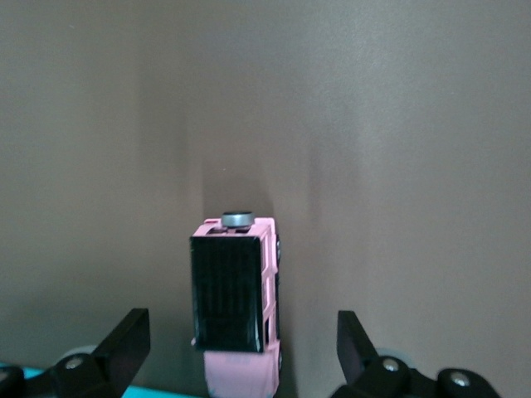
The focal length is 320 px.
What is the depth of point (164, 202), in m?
0.234
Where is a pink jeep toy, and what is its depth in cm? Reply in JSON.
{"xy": [235, 248], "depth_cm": 16.7}
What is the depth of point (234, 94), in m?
0.222
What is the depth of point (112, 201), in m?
0.240
